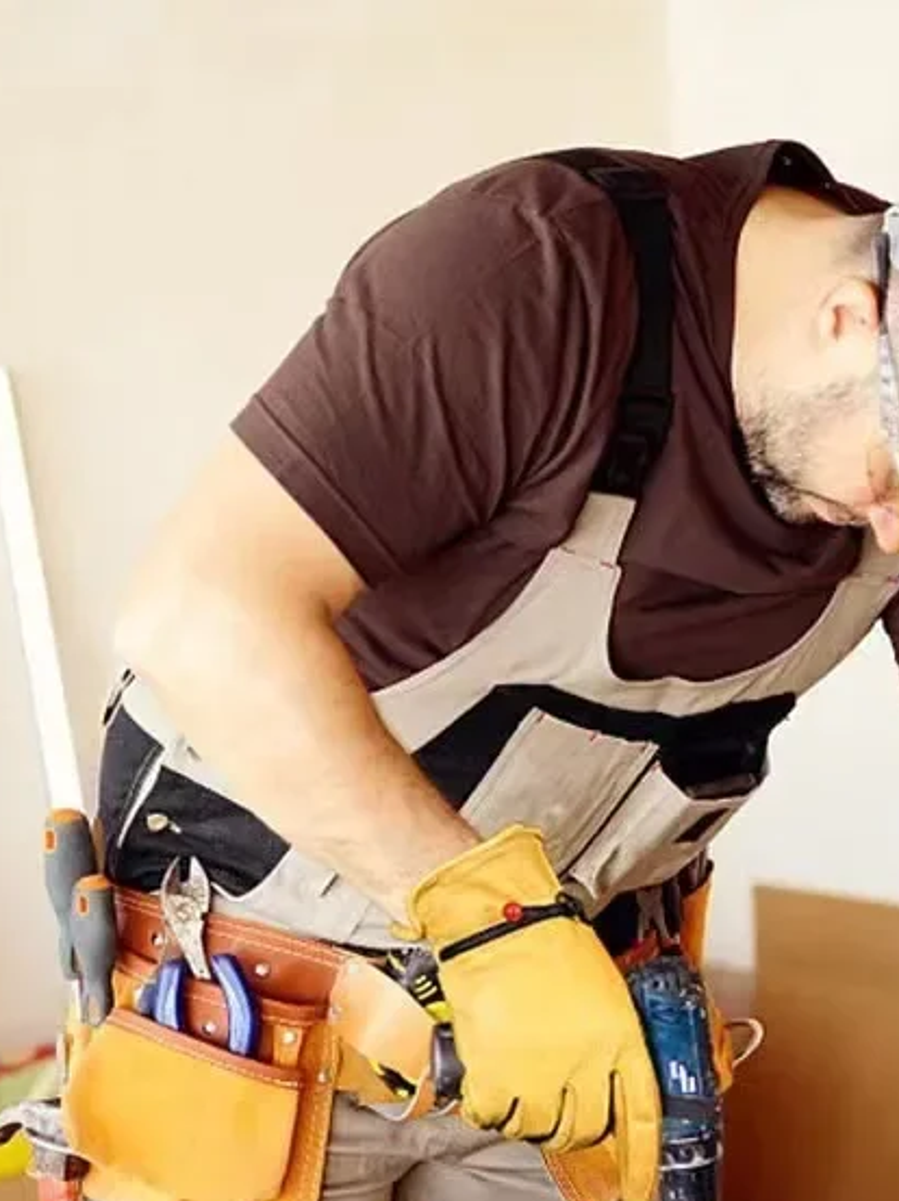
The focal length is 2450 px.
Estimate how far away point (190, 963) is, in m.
2.051
